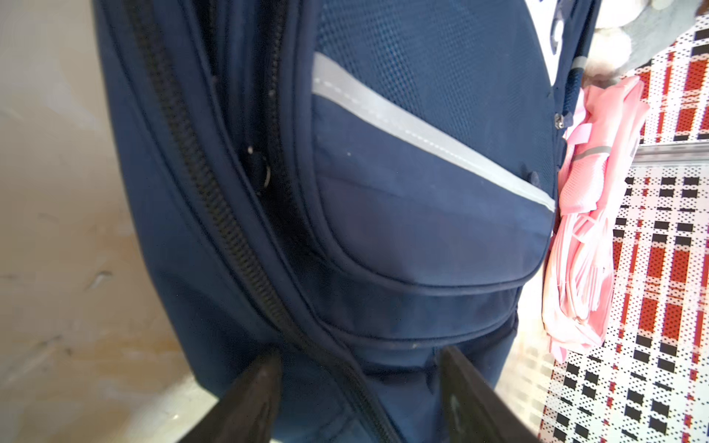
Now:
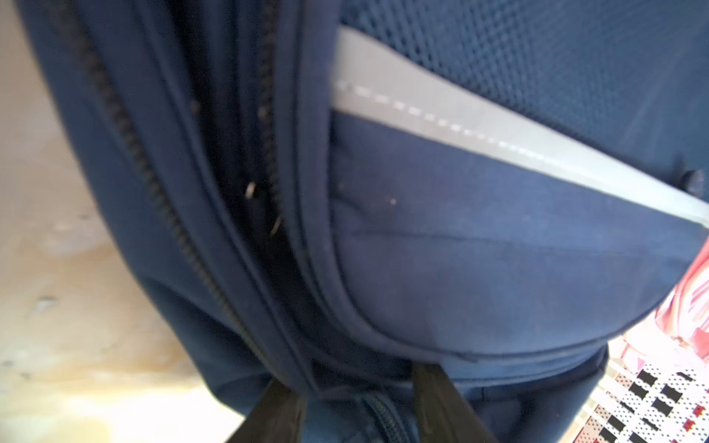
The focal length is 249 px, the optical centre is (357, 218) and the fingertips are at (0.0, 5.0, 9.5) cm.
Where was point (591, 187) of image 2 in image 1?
[468, 169]
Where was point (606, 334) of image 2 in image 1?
[506, 280]
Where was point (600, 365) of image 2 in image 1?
[513, 326]
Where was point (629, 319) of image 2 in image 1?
[520, 274]
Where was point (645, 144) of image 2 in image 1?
[498, 150]
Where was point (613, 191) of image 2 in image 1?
[483, 174]
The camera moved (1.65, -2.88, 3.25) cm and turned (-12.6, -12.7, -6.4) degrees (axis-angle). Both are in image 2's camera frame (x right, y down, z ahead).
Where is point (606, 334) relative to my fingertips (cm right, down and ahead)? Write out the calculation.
Same point in image 1: (506, 280)
Lens distortion: small
Corrected for the turn = (506, 280) rotated by (12.6, 12.7, 6.4) degrees = (579, 251)
Disparity in y = 251 − 334 = -83 px
Pixels from centre = 251 − 218 = 33 px
Depth = (focal length × move down − pixels from centre × move ahead) ÷ disparity = (249 × (-2.88) − 33 × 3.25) ÷ (-83) = (-717.12 − 107.25) ÷ (-83) = -824.37 ÷ (-83) = 9.9 cm
Right of the camera ≈ 10.0 cm
Down from the camera ≈ 4.3 cm
Offset = (right, down, depth) − fingertips = (10.0, 4.3, 9.9) − (0.0, 5.0, 9.5) = (10.0, -0.7, 0.4) cm
Would the fingertips close on that exact spot? no
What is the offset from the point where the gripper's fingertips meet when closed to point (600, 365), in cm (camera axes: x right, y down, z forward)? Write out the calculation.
Same point in image 1: (513, 326)
Lens distortion: small
Corrected for the turn = (513, 326) rotated by (12.6, 12.7, 6.4) degrees = (573, 299)
Disparity in y = 299 − 365 = -66 px
Pixels from centre = 299 − 218 = 81 px
Depth = (focal length × move down − pixels from centre × move ahead) ÷ disparity = (249 × (-2.88) − 81 × 3.25) ÷ (-66) = (-717.12 − 263.25) ÷ (-66) = -980.37 ÷ (-66) = 14.9 cm
Right of the camera ≈ 14.7 cm
Down from the camera ≈ 8.3 cm
Offset = (right, down, depth) − fingertips = (14.7, 8.3, 14.9) − (0.0, 5.0, 9.5) = (14.7, 3.3, 5.4) cm
Would the fingertips close on that exact spot? no
